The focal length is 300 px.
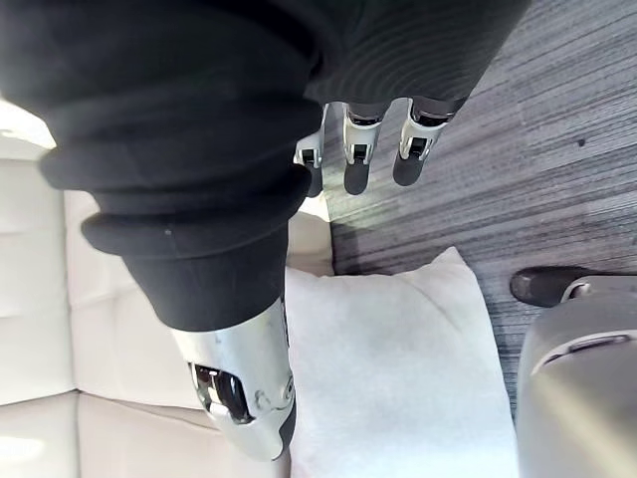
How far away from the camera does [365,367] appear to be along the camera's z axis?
432 mm

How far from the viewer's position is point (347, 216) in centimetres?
72.6

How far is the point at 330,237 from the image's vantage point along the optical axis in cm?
75.3

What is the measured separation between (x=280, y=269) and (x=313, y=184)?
0.351 feet

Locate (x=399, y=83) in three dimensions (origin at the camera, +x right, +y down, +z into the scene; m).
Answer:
(0.021, -0.040, 0.072)

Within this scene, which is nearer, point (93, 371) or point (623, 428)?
point (623, 428)

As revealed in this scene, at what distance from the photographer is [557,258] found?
0.489 meters

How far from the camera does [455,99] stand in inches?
3.59

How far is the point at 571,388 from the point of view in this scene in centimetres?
16.9

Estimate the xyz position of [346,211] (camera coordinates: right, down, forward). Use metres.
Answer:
(0.088, -0.095, 0.729)

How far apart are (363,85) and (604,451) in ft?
0.606

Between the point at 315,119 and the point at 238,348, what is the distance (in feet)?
0.178

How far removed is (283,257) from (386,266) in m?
0.603

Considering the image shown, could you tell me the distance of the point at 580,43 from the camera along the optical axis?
0.480m

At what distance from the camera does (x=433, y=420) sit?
0.427 metres

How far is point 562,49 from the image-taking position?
1.620 feet

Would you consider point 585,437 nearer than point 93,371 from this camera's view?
Yes

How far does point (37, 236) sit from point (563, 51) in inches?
49.21

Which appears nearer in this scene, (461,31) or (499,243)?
(461,31)

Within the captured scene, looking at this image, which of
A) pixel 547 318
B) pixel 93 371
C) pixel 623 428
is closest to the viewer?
pixel 623 428

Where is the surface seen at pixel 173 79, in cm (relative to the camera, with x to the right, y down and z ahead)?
(-1.8, -2.3, 4.0)

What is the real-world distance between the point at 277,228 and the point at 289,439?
74mm

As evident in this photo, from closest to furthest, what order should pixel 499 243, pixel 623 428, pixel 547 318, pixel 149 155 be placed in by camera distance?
pixel 149 155, pixel 623 428, pixel 547 318, pixel 499 243
